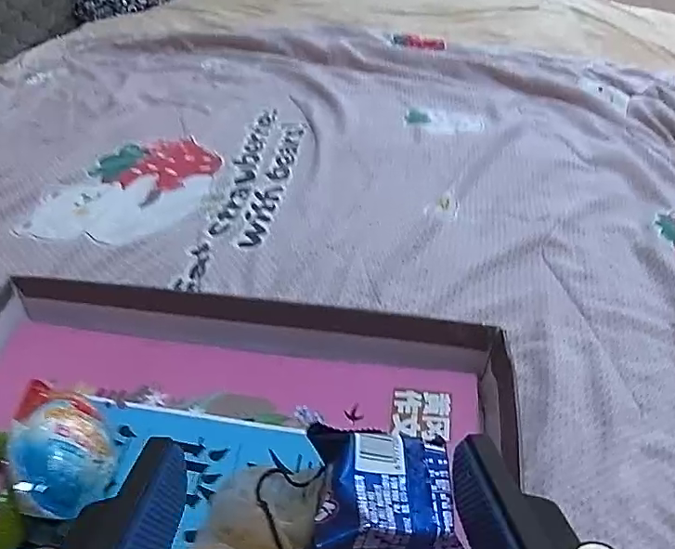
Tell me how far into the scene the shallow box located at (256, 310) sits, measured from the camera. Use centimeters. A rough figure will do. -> It's about 31 cm away.
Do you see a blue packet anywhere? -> yes
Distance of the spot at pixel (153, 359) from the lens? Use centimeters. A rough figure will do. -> Estimated at 31 cm.
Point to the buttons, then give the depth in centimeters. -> The camera can't see the buttons from here.
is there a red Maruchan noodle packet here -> no
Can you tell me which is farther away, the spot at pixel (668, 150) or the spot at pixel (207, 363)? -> The spot at pixel (668, 150), by depth.
